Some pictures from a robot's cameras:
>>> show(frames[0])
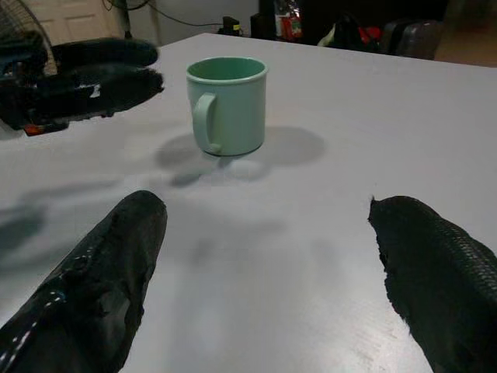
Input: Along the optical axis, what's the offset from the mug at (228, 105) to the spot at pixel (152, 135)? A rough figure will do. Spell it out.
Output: three inches
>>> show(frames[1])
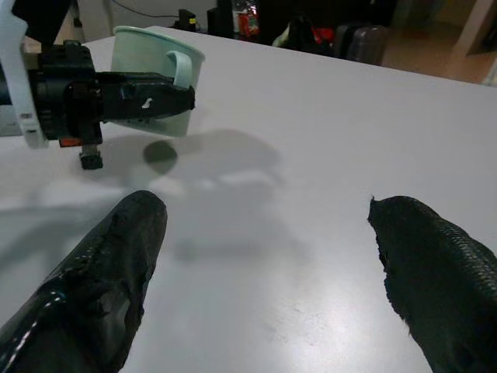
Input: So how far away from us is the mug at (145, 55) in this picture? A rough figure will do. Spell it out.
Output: ten inches
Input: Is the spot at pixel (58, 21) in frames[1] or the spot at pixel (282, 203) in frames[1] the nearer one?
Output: the spot at pixel (58, 21) in frames[1]
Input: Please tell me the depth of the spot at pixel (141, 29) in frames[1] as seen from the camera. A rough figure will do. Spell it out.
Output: ten inches
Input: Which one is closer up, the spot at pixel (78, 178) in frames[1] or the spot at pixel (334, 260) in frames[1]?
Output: the spot at pixel (334, 260) in frames[1]
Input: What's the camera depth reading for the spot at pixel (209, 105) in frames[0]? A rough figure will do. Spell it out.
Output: twelve inches
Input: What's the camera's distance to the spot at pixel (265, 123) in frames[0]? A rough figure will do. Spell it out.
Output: fifteen inches
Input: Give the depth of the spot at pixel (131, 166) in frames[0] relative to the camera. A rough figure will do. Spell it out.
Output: thirteen inches
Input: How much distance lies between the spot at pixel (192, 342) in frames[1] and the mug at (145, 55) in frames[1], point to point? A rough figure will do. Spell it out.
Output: eight inches
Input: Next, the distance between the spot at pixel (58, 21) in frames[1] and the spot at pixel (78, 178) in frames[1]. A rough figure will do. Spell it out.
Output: five inches
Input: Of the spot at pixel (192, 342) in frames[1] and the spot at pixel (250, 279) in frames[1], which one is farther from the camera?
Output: the spot at pixel (250, 279) in frames[1]
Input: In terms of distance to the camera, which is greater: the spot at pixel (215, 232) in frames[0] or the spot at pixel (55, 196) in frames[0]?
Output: the spot at pixel (55, 196) in frames[0]
